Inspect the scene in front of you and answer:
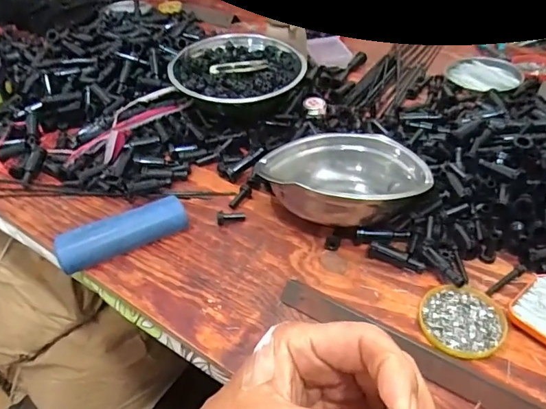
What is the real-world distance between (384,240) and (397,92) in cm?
38.2

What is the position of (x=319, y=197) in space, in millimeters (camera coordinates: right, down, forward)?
(58, -9, 578)

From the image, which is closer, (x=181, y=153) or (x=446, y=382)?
(x=446, y=382)

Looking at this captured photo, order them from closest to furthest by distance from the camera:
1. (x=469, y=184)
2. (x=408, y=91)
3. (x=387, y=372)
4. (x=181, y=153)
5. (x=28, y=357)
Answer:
(x=387, y=372) → (x=469, y=184) → (x=181, y=153) → (x=408, y=91) → (x=28, y=357)

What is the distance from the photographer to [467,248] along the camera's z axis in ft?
1.814

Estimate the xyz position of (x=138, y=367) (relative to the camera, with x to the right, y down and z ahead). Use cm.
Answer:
(-30.3, 36.7, 104.4)

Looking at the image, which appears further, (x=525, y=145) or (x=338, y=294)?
(x=525, y=145)

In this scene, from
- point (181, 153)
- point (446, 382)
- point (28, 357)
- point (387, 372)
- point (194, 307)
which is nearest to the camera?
point (387, 372)

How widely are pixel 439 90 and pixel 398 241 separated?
1.324 feet

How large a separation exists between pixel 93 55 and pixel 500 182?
0.755 m

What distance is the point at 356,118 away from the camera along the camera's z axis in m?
0.781

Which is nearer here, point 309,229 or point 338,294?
point 338,294

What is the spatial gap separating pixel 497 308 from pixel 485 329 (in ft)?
0.098

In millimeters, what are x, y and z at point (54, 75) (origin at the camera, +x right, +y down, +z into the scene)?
(-404, -240, 859)

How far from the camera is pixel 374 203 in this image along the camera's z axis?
56.2cm

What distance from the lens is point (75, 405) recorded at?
1080 mm

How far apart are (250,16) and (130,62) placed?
1.535ft

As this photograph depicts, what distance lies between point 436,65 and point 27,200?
789mm

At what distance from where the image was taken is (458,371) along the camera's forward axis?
44.1 cm

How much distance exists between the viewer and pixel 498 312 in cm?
49.0

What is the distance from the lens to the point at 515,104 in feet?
2.614

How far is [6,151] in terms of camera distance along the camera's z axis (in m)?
0.772

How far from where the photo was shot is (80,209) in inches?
26.63
